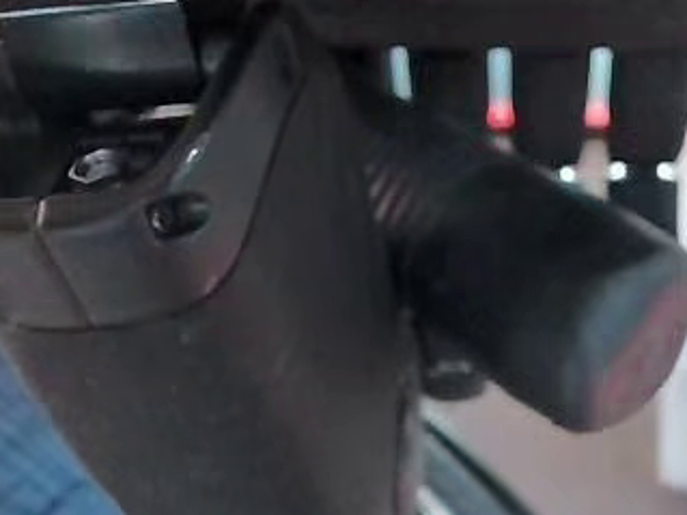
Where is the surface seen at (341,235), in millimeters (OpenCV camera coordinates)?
(0, -2, 75)

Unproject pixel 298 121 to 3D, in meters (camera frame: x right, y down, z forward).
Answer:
(-0.004, -0.014, 0.067)

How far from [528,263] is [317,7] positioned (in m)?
0.041

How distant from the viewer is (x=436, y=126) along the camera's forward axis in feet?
0.312

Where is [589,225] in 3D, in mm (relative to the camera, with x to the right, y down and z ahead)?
(33, -4, 83)

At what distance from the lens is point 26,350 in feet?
0.234

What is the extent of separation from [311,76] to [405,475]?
5.6 cm

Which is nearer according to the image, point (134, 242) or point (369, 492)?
point (134, 242)

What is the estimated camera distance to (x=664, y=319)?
83mm

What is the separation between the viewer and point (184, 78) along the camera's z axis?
65mm

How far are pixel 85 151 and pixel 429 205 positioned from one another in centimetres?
4.2

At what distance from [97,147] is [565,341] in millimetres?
57

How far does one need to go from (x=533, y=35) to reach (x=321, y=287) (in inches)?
1.51

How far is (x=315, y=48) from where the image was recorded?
0.070m

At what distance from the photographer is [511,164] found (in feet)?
0.296

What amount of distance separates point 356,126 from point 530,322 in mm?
34

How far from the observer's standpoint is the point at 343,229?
0.246 feet

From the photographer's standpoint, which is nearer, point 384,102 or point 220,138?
point 220,138

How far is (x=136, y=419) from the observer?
0.075 m

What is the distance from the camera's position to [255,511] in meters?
0.082
